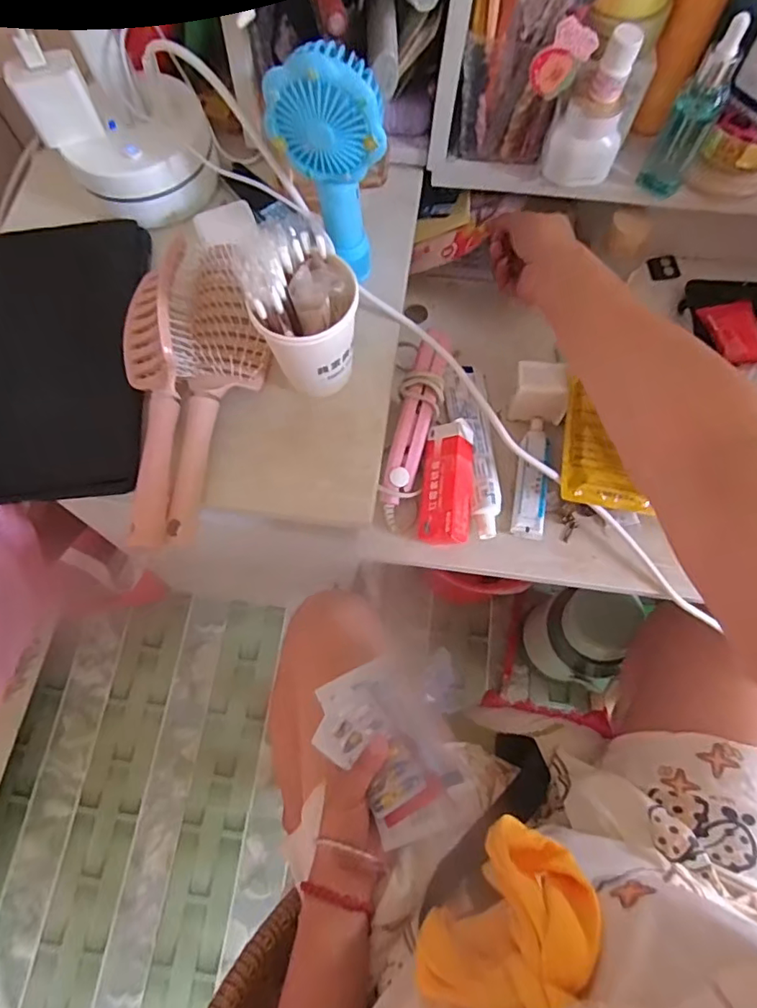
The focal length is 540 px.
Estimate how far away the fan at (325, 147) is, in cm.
39.3
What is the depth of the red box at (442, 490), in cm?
47.7
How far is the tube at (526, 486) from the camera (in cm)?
49.5
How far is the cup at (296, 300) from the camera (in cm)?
38.2
